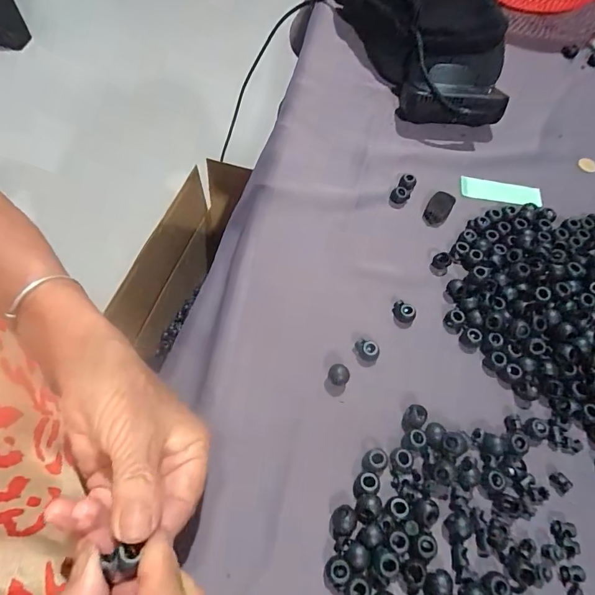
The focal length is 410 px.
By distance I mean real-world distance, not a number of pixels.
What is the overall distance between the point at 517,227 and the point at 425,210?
0.083 m

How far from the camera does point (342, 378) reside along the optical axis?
30.0 centimetres

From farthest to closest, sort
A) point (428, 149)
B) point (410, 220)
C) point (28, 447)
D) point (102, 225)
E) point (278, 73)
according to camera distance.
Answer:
point (102, 225) > point (278, 73) > point (428, 149) > point (410, 220) > point (28, 447)

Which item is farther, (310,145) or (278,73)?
(278,73)

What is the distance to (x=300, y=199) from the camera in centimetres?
38.9

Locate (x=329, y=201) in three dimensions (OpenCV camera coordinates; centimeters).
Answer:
(3.0, -9.1, 38.6)

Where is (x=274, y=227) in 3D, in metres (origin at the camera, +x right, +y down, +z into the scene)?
(-0.022, -0.066, 0.380)

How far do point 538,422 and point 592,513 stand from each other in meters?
0.064

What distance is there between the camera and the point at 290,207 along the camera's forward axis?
1.267 ft

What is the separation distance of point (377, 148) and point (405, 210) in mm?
80

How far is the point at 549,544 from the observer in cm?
26.2

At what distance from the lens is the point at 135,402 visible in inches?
8.79

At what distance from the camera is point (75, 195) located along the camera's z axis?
112.3 cm

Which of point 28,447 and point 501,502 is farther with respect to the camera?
point 501,502

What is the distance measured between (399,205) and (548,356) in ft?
0.598

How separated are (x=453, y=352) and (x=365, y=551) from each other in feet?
0.534

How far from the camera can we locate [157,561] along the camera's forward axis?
168mm

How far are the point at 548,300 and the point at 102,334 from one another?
1.079 feet

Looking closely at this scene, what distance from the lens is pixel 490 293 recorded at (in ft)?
1.087

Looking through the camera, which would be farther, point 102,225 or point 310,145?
point 102,225

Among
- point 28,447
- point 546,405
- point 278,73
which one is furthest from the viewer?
point 278,73

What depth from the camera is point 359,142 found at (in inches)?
16.73

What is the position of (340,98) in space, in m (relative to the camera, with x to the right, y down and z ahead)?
(0.049, -0.227, 0.466)
